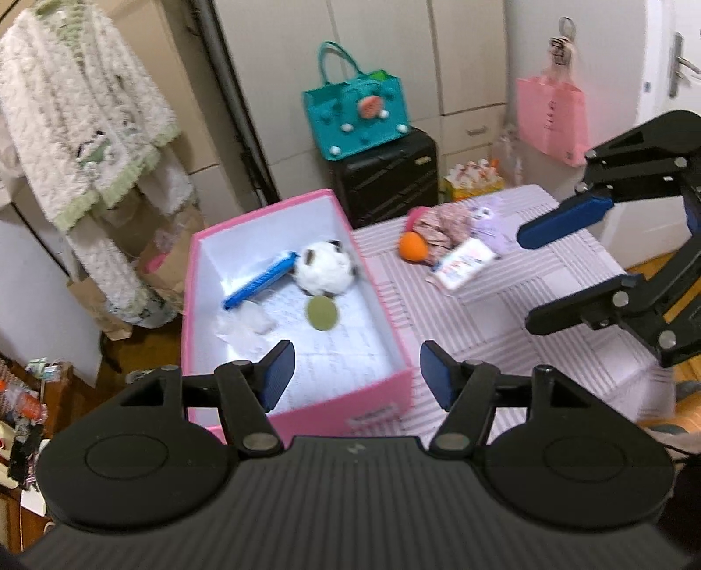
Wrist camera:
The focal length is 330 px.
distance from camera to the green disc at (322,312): 15.7 in.
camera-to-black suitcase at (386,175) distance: 39.3 in.
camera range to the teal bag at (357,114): 34.9 in.
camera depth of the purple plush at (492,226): 17.5 in.
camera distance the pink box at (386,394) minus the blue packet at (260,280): -5.8 in.
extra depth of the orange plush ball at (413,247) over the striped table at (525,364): 4.5 in.
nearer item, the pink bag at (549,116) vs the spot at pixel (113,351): The pink bag at (549,116).
